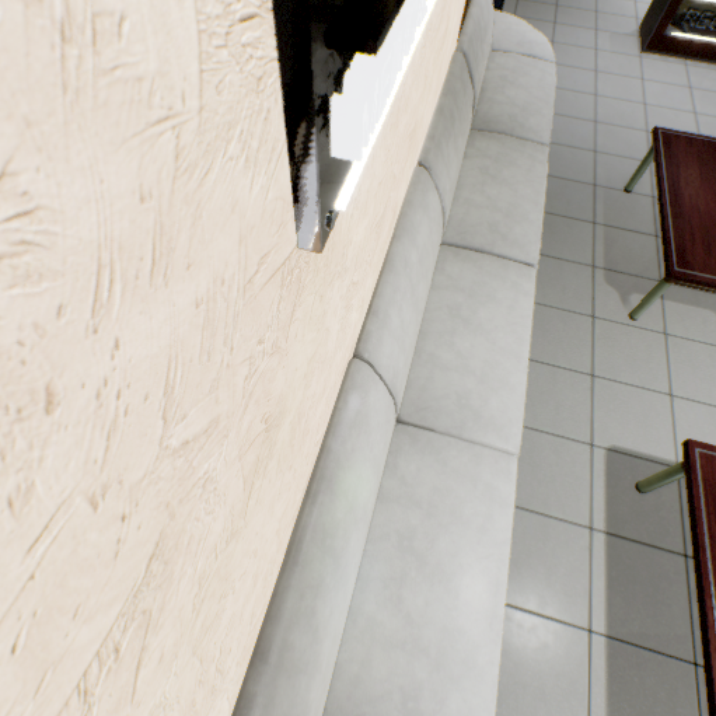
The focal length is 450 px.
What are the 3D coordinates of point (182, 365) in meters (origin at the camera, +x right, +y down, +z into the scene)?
(-0.23, 0.01, 0.60)

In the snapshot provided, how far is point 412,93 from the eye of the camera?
2092 mm

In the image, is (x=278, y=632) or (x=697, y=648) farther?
(x=697, y=648)

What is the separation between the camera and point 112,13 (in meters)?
0.34

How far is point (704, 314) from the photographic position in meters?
3.30

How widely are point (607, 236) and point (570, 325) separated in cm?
104

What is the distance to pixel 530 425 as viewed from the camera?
9.19 feet

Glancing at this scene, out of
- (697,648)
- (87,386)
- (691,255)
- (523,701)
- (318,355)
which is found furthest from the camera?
(691,255)

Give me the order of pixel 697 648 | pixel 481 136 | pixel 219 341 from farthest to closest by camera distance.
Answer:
1. pixel 481 136
2. pixel 697 648
3. pixel 219 341

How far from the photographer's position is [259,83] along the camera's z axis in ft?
1.98

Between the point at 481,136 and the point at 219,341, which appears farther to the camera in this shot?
the point at 481,136

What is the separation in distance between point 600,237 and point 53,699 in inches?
163

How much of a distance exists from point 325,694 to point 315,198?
5.17 feet

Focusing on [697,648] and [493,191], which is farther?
[493,191]

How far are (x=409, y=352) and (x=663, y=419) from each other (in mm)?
1900

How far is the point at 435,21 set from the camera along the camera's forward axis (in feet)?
7.29

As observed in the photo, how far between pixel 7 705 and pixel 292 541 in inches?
38.6

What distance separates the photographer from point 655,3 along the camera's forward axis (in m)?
5.14

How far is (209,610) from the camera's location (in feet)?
3.34

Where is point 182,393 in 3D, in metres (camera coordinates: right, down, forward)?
(-0.24, 0.05, 0.62)

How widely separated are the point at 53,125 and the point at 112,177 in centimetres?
7

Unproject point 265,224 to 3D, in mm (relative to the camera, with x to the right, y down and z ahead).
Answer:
(-157, -225, 752)

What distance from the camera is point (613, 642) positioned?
7.34ft
